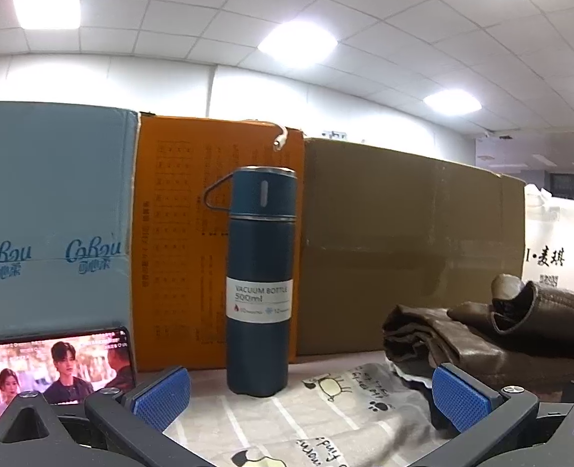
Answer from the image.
Could you estimate how far the point at (427, 9) is from the camera? Use a full sentence.
Answer:
The image puts the point at (427, 9) at a depth of 237.9 cm.
Let me know the depth of the point at (504, 152). Use a full sentence.
Answer:
The point at (504, 152) appears at a camera distance of 513.2 cm.
Which object lies further away from the lens, the point at (41, 325) or the point at (468, 65)? Use a full sentence.
Answer:
Of the point at (41, 325) and the point at (468, 65), the one with the larger depth is the point at (468, 65).
From the camera's point of view, is the point at (130, 219) or the point at (333, 451) farther away? Use a full sentence.
Answer:
Out of the point at (333, 451) and the point at (130, 219), the one further from the camera is the point at (130, 219).
Where along the depth axis is the point at (306, 355), counting from the camera? Use a full sentence.
Answer:
The point at (306, 355) sits 45.3 cm from the camera.
